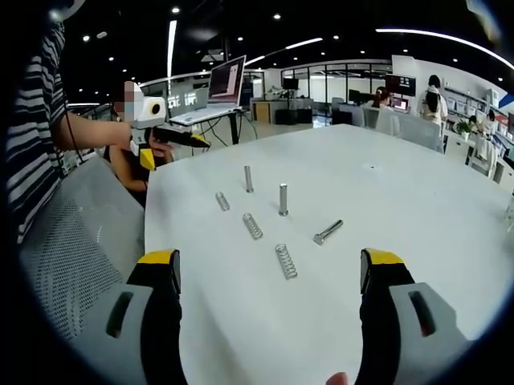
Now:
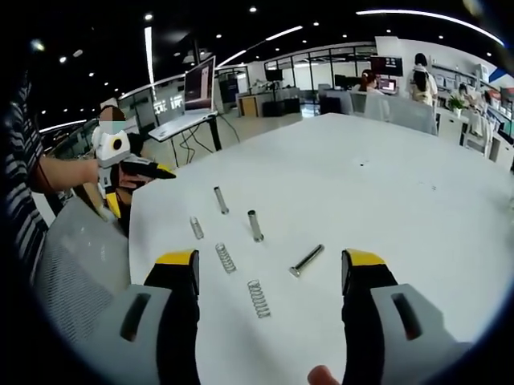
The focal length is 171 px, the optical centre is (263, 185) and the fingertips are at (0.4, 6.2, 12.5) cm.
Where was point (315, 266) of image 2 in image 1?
[335, 237]
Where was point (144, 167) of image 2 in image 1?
[177, 134]
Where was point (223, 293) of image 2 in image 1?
[252, 255]
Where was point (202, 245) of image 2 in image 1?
[228, 216]
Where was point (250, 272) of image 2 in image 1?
[277, 239]
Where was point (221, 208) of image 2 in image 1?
[246, 187]
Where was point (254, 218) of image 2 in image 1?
[284, 192]
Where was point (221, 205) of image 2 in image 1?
[247, 184]
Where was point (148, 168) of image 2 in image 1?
[182, 136]
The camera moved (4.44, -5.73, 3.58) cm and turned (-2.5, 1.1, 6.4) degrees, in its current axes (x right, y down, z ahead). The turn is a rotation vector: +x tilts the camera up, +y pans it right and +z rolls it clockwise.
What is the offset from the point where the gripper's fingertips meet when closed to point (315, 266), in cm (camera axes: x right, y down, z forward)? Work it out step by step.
Match in image 1: (335, 237)
Lens distortion: too large to triangulate
Depth: about 21.9 cm
Right of the camera: about 7.4 cm
Down from the camera: about 11.7 cm
From the fingertips = (right, down, depth) - fingertips = (7.4, 11.7, 21.9) - (0.4, 6.2, 12.5) = (7.0, 5.5, 9.4) cm
If I closed now, would that point be between the fingertips? no
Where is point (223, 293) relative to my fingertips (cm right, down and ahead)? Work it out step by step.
Match in image 1: (252, 255)
Lens distortion: too large to triangulate
Depth: about 19.6 cm
Right of the camera: about -5.5 cm
Down from the camera: about 15.1 cm
From the fingertips = (right, down, depth) - fingertips = (-5.5, 15.1, 19.6) - (0.4, 6.2, 12.5) = (-5.9, 8.9, 7.1) cm
If I closed now, would that point be between the fingertips? no
